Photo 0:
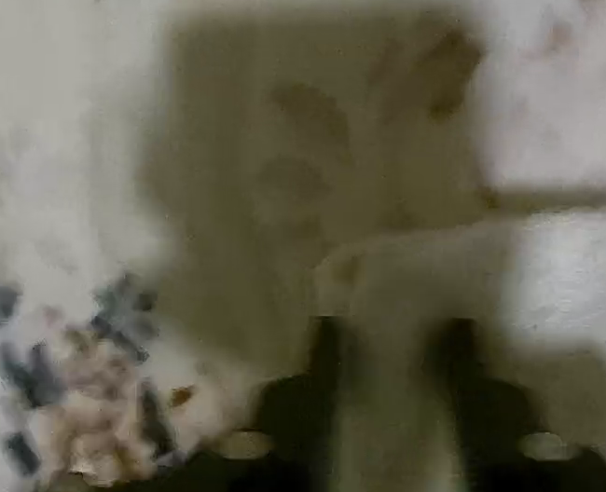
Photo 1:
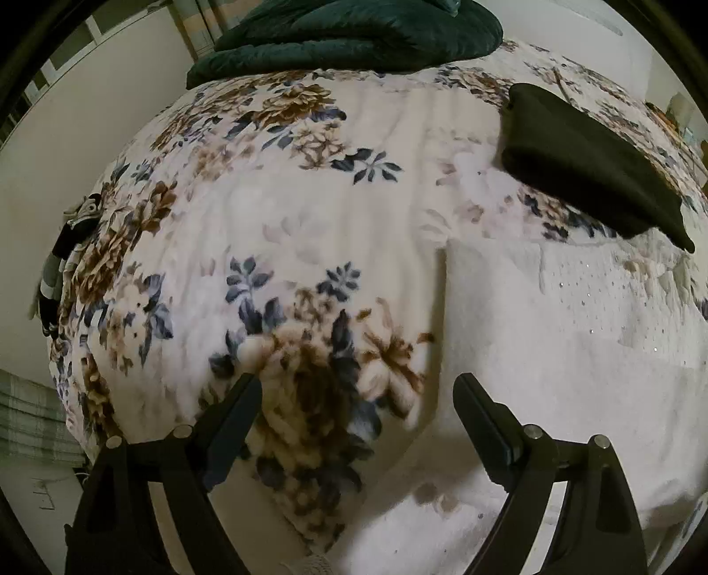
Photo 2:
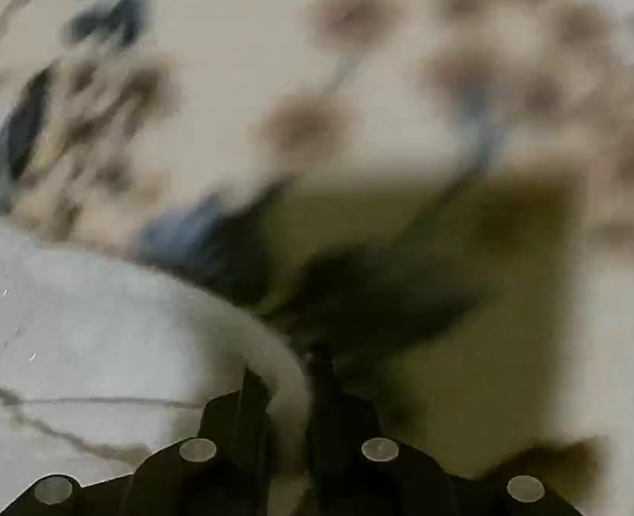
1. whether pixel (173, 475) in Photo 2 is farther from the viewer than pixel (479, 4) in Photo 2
no
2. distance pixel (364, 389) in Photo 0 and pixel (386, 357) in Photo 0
Somewhere around 0.009 m.
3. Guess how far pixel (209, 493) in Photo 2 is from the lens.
The camera is 0.076 m from pixel (209, 493) in Photo 2.
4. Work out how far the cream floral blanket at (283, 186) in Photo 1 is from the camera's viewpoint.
That's 0.278 m.
